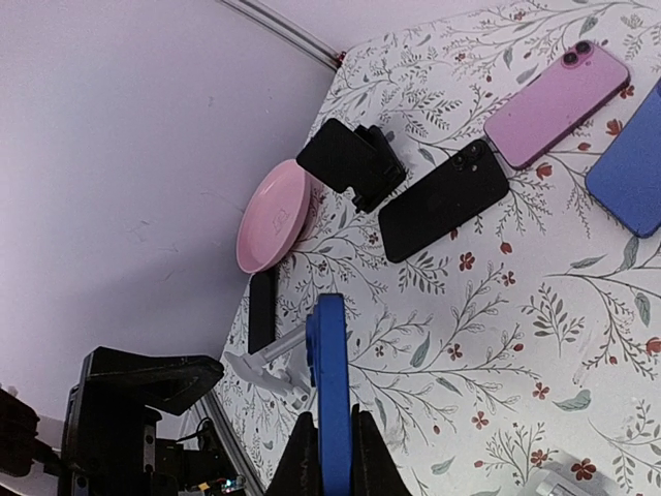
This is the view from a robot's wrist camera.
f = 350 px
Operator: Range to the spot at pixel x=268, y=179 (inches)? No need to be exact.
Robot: 24 in
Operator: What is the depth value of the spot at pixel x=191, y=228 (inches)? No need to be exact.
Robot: 24 in
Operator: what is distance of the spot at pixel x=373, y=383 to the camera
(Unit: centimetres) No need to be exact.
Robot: 33 cm
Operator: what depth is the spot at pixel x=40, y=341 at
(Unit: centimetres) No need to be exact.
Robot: 49 cm
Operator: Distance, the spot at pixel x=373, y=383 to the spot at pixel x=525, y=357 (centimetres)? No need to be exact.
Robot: 16 cm
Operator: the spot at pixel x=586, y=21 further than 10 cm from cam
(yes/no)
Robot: yes
